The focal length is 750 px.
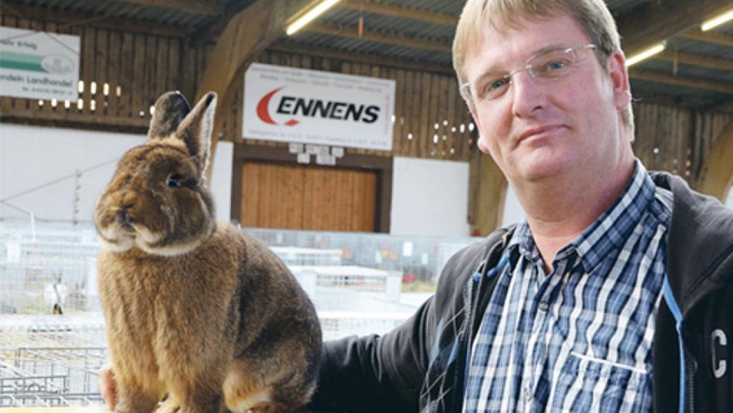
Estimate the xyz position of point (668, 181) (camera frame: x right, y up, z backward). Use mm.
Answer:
(465, 38, -1147)

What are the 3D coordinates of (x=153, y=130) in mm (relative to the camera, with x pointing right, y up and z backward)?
(-243, 87, -854)

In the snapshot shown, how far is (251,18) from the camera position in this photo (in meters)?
8.31

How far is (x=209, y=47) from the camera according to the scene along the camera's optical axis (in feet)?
33.2

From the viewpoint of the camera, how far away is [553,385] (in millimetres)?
1061

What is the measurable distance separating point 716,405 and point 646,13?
8.15 metres

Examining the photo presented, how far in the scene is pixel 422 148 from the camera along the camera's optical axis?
37.6 ft

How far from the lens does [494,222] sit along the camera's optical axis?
1119 cm

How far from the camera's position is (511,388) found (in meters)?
1.13

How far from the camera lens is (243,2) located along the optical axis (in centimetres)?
890

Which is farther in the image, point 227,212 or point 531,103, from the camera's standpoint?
point 227,212

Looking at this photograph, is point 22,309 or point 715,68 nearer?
point 22,309

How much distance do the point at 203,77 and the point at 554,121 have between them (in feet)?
29.4

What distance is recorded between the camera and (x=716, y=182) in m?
11.7

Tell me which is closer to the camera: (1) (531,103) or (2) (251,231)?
(1) (531,103)

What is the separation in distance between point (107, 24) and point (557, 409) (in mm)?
9392

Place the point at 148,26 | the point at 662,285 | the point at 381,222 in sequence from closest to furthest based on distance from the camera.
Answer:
the point at 662,285
the point at 148,26
the point at 381,222

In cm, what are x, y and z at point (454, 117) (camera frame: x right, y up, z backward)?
(139, 140, -1172)

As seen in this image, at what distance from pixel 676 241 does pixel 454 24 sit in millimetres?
8331

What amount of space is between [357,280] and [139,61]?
23.7ft

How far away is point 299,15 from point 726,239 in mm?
6931

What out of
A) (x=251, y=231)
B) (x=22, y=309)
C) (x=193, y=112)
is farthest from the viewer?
(x=251, y=231)

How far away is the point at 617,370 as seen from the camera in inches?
39.8
